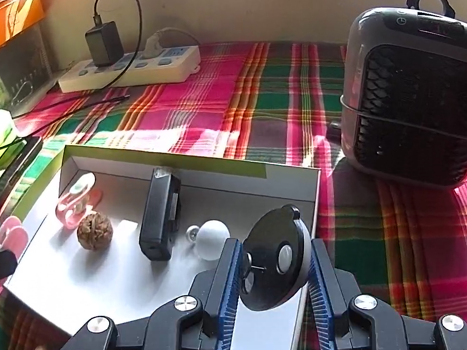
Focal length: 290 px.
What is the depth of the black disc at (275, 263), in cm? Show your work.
Physical size ≈ 3.9 cm
Edge pixels: (272, 308), (279, 207)
Size in pixels = √((279 - 272)² + (308 - 207)²) = 101 px
Distance from the camera = focal length · physical size / size in pixels = 290 · 3.9 / 101 = 11.2 cm
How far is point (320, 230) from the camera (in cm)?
20.2
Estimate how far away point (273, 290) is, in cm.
10.1
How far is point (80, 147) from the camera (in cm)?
22.9
